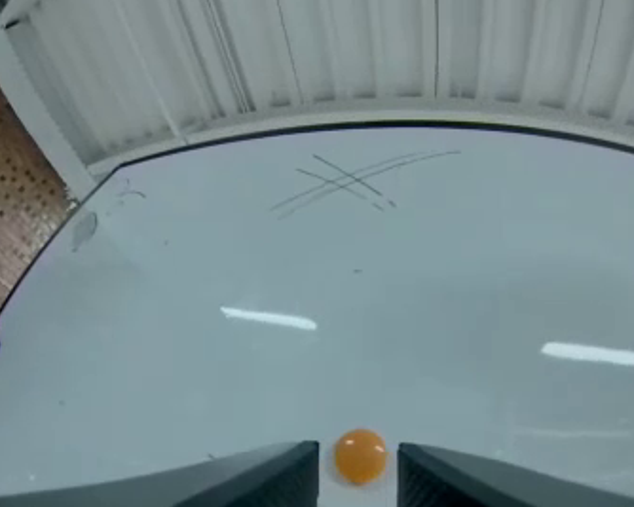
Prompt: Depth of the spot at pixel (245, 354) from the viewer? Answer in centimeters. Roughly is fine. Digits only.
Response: 20

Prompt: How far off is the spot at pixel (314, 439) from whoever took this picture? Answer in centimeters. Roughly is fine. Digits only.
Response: 15

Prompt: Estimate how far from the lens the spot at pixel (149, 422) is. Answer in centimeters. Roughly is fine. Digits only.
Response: 18

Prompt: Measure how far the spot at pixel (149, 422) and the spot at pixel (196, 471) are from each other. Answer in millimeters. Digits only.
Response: 169

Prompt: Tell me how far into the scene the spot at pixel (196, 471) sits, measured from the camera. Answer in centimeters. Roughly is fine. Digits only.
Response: 6

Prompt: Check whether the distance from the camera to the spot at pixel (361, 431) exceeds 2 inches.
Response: yes

